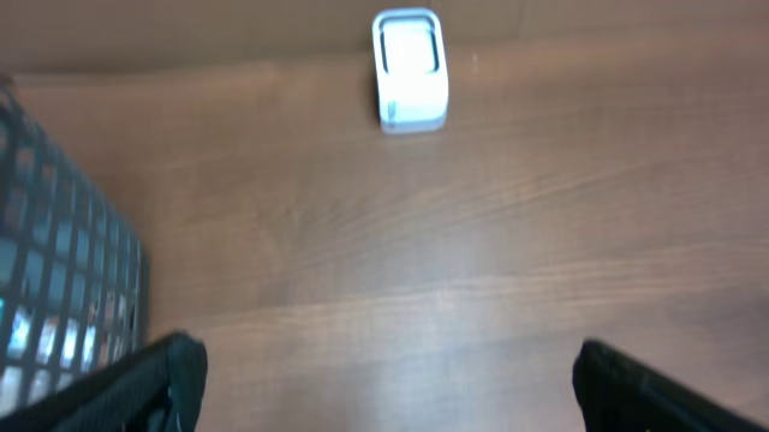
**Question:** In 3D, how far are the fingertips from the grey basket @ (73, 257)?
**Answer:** approx. 30.2cm

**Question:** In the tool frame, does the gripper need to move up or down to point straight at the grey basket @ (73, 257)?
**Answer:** down

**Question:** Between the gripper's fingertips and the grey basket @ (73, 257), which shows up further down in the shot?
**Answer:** the gripper's fingertips

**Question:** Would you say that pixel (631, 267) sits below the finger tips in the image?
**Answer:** no

